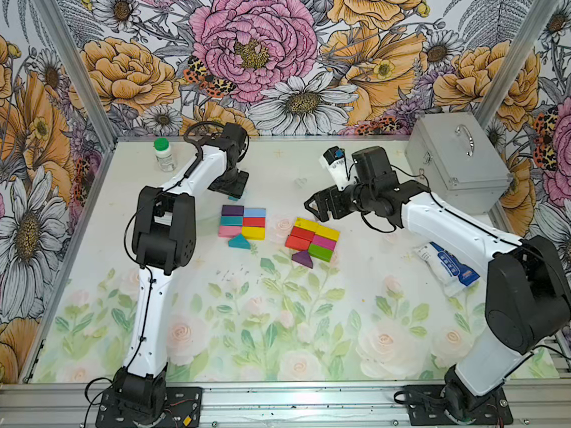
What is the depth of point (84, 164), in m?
1.137
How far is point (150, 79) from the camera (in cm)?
110.2
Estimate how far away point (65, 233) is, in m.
1.029
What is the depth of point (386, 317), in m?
0.874
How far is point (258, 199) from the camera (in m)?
1.088
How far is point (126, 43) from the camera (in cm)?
101.4
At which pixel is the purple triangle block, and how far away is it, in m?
(302, 257), 0.950 m
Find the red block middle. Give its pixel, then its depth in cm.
(292, 241), 98.5 cm
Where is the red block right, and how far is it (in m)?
(305, 234), 1.002 m
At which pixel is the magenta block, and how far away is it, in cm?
(320, 240), 98.9 cm
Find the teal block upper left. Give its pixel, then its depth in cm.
(240, 241), 98.0 cm
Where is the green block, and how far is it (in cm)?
(315, 251), 97.8 cm
